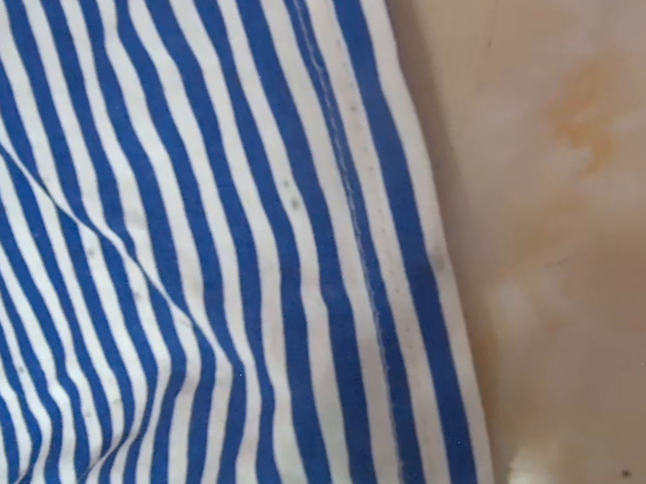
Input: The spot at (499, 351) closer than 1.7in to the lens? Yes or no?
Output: no
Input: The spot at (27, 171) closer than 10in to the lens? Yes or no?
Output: yes
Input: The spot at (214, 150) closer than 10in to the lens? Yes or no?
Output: yes
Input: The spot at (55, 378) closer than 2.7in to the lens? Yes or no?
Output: no
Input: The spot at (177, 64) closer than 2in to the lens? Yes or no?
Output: no
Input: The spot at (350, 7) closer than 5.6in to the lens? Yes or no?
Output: yes
